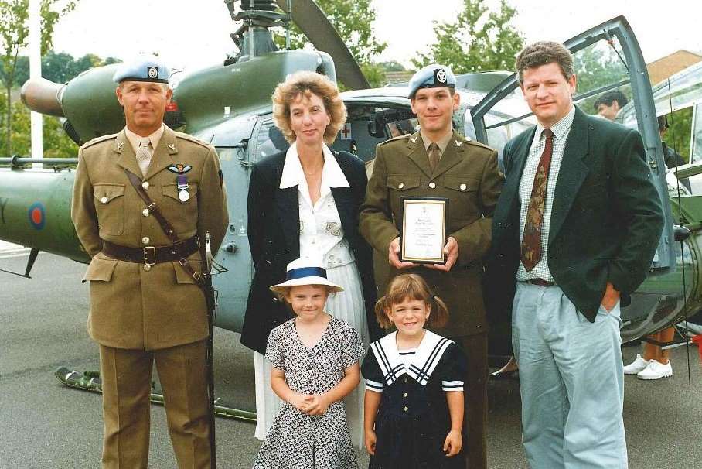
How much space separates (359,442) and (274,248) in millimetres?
913

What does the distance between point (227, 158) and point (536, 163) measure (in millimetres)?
2470

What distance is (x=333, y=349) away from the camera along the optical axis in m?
3.07

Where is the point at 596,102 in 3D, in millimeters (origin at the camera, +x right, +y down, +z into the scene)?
(1166, -626, 3643)

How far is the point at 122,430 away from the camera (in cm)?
322

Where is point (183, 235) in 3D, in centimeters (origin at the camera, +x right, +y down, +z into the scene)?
(-71, 0, 325)

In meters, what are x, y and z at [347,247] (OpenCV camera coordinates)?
(-0.01, 0.05, 3.29)

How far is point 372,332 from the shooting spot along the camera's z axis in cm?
330

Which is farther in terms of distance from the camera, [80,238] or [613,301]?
[80,238]

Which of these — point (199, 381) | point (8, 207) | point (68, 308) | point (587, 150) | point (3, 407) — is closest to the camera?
point (587, 150)

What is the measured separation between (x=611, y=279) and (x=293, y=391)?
1.30 metres

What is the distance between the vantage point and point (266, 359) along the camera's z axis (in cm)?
324

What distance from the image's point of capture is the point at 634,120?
3.53 metres

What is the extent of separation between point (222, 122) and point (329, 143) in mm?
2177

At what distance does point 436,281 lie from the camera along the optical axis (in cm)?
312

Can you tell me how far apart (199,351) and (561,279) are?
1.57 metres

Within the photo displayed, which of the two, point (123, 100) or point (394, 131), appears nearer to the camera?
point (123, 100)

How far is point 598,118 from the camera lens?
2924mm

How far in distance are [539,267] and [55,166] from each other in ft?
15.9

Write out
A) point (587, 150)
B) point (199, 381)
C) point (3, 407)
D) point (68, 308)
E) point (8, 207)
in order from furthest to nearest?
1. point (68, 308)
2. point (8, 207)
3. point (3, 407)
4. point (199, 381)
5. point (587, 150)

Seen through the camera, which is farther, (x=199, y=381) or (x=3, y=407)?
(x=3, y=407)

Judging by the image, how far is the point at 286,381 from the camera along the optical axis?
3127mm

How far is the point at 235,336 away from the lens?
716 centimetres
